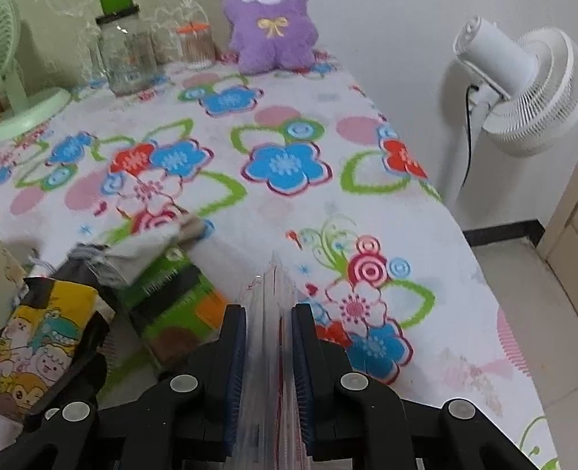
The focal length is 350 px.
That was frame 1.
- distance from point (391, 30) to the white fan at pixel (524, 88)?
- 28.8 centimetres
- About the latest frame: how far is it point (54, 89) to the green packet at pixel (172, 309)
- 60.2 centimetres
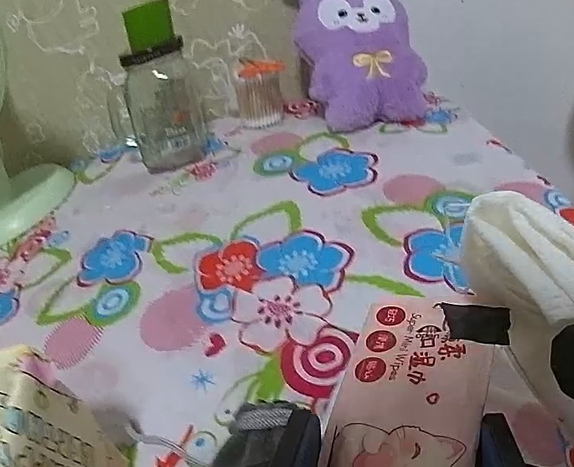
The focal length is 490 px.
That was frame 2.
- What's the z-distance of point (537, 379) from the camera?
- 11.2 centimetres
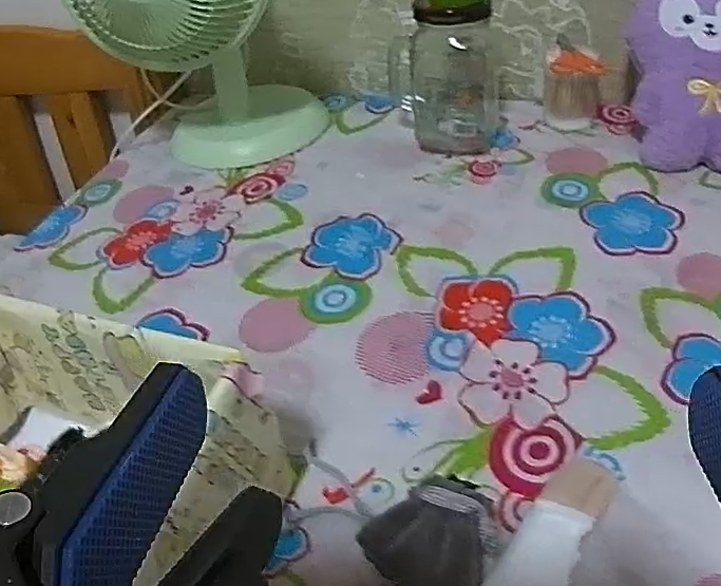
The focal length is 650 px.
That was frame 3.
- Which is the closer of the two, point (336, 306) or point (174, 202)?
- point (336, 306)
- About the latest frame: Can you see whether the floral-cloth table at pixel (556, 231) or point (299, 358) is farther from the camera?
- the floral-cloth table at pixel (556, 231)
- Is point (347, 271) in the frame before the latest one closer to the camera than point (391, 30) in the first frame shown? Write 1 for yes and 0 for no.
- 1
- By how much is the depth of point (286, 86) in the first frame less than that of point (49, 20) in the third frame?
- 34.5 centimetres
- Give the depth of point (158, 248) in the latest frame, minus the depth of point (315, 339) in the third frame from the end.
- 43.1 centimetres
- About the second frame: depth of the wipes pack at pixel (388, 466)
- 10.4 centimetres
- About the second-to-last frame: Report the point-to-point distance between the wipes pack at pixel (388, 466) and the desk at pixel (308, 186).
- 36.1 centimetres
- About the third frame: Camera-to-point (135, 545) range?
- 9.0 centimetres
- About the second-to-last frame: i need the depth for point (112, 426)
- 26.3 centimetres
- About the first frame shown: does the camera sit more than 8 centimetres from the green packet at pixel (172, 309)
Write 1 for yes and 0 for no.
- 1
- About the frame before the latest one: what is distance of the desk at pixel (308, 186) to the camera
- 45.1 centimetres
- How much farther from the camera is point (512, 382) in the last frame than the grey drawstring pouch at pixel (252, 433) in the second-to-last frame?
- 16.5 centimetres
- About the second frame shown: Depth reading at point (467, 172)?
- 42.7 centimetres
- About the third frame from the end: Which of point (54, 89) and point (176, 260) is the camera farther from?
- point (54, 89)
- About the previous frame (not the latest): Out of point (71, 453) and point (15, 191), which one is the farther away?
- point (15, 191)
